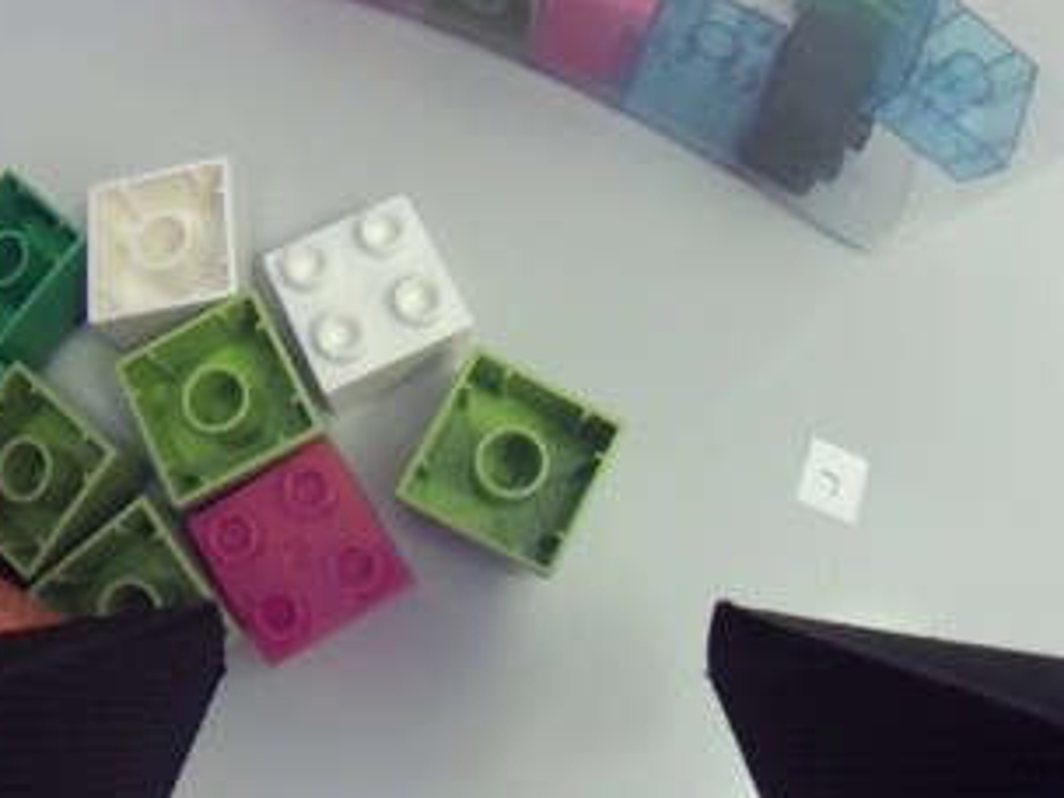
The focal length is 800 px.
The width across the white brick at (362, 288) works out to 0.032 m.
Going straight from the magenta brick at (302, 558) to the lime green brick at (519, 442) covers 0.045 m.
